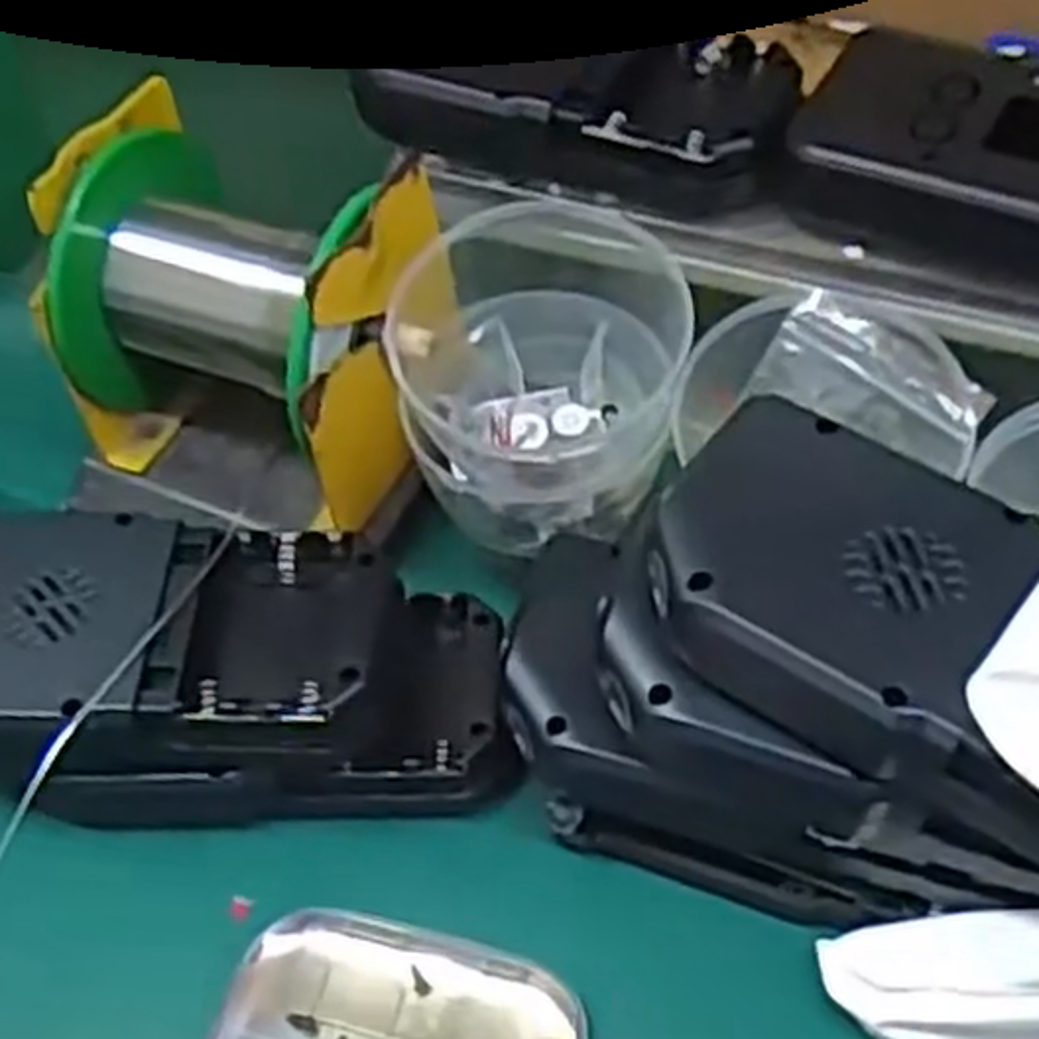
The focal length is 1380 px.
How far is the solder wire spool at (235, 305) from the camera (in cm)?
35.5
